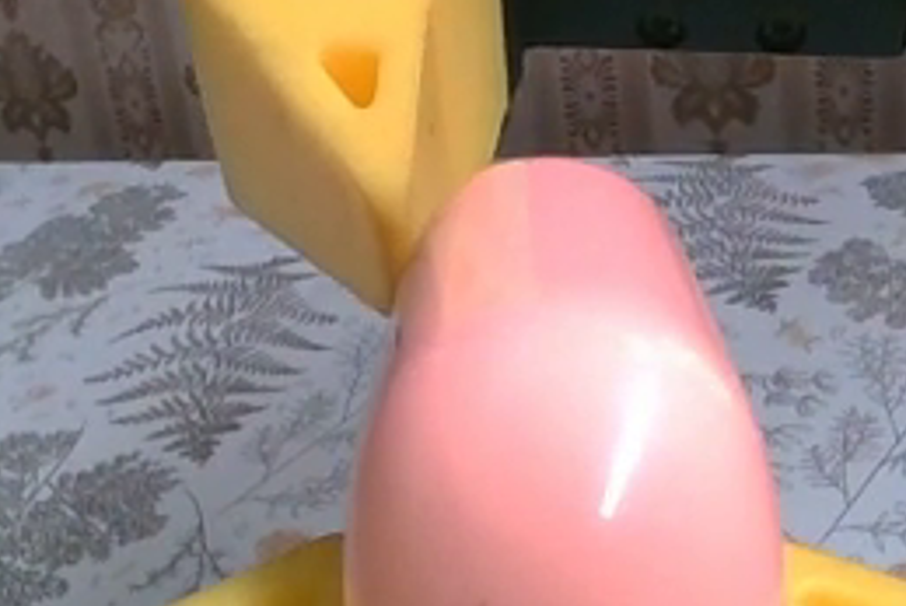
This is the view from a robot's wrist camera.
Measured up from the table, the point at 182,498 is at 0.0 cm.
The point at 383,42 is 25.9 cm above the table.
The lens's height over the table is 29.4 cm.
